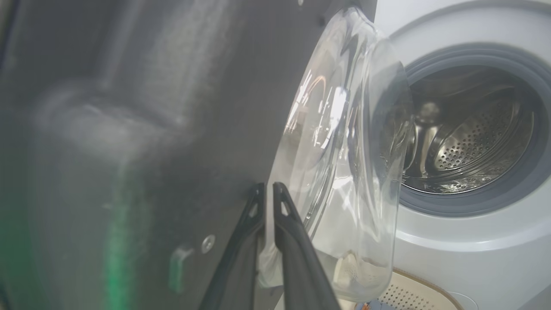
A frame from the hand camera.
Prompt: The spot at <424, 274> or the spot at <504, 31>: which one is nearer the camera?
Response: The spot at <504, 31> is closest.

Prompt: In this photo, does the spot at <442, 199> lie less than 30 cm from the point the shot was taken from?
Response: no

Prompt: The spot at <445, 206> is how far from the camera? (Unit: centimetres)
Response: 43.3 cm or so.

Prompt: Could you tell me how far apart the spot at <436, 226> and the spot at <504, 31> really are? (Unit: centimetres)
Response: Just about 38.5 cm.

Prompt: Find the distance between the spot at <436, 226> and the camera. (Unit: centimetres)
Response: Somewhere near 45.5 cm.

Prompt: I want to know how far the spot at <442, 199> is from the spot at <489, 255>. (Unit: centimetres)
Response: About 14.1 cm, straight-line.

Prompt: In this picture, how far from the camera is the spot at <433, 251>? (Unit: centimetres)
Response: Estimated at 45.7 cm.

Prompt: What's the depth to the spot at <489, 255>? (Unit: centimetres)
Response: Depth: 40.7 cm.

